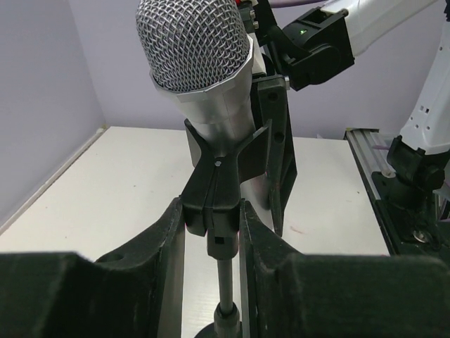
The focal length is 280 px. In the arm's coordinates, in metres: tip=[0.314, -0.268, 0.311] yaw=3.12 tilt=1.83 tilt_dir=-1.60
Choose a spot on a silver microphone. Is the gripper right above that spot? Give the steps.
Silver microphone: at (197, 45)
Spot straight below the gripper: (215, 207)
Gap right in the image: about -0.003 m
Gap up in the image: about 0.015 m
Image right, in the arm's axes = (cos(yaw), sin(yaw)) = (cos(3.12), sin(3.12)) = (-1.000, 0.022)
Image up, in the arm's axes = (-sin(yaw), cos(yaw)) = (-0.022, -1.000)
Move = gap right * image right + gap up * image up = -0.003 * (-1.000, 0.022) + 0.015 * (-0.022, -1.000) = (0.003, -0.015) m
Target = tip + move = (0.314, -0.268) + (0.003, -0.015) = (0.317, -0.283) m
Distance to move = sqrt(0.003^2 + (-0.015)^2) = 0.015 m
Lined up (within 0.02 m)? 0.015 < 0.02, so yes
